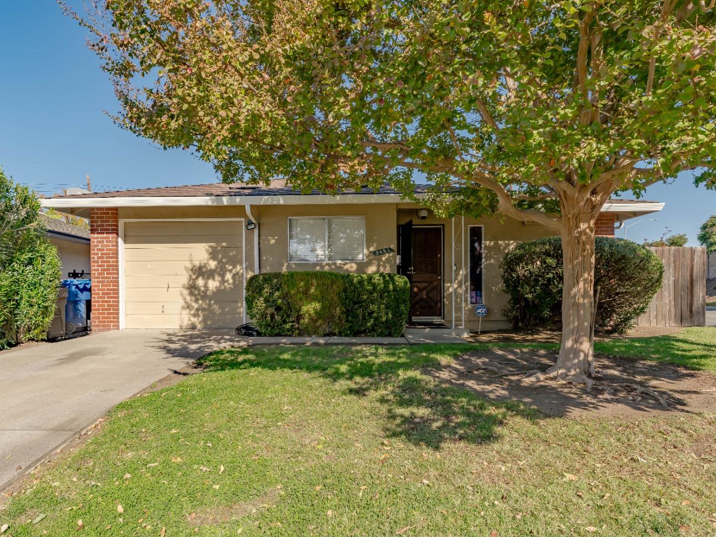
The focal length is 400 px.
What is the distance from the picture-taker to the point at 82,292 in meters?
8.85

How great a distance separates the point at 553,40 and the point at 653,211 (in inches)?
245

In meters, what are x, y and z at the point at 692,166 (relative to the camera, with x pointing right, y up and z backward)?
(3.31, 1.01, -4.19)

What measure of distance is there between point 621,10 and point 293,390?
4852 mm

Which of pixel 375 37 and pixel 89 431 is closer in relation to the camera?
pixel 89 431

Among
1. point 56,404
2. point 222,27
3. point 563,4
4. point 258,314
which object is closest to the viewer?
point 563,4

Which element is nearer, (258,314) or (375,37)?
(375,37)

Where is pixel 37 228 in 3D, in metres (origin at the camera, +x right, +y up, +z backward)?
(-5.55, 0.70, -6.72)

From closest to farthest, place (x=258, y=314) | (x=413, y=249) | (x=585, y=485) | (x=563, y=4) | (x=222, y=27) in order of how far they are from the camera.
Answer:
(x=585, y=485)
(x=563, y=4)
(x=222, y=27)
(x=258, y=314)
(x=413, y=249)

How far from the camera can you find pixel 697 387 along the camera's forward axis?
445 cm

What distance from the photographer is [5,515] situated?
7.10ft

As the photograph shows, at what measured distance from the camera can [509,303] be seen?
9.00m

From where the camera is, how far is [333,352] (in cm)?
611

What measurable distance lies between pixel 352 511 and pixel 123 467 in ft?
5.35

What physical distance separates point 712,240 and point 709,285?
14.2ft

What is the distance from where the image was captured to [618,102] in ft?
14.4

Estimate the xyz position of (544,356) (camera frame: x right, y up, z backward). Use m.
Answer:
(2.67, -1.26, -5.92)

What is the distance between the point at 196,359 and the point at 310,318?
2240 millimetres

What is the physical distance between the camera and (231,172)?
6.26 m

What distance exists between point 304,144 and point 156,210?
5.92 m

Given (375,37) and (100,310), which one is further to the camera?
(100,310)

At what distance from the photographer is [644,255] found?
24.4 feet

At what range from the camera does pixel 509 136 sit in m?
3.42
